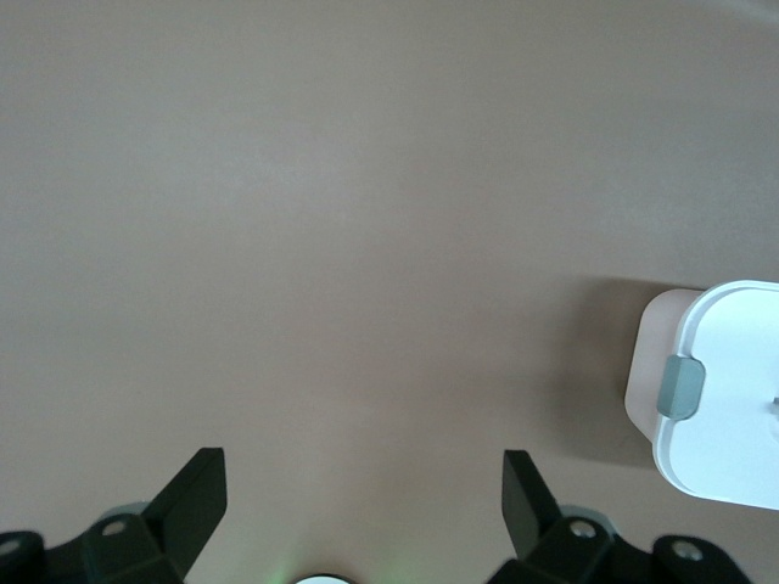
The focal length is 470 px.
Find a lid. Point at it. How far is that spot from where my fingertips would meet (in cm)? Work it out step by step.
Where the fingertips would meet: at (363, 475), depth ≈ 16.4 cm
Lid: at (718, 402), depth ≈ 48.3 cm
Ahead = object depth - fingertip depth = 48.3 - 16.4 = 31.9 cm
Right of the fingertips ≈ 34.6 cm
Down from the fingertips ≈ 4.6 cm
Total distance = √(ahead² + right² + down²) = √(31.9² + 34.6² + 4.6²) = 47.3 cm
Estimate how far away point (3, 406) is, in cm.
66.3
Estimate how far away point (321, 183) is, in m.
0.612
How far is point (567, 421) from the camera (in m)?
0.646
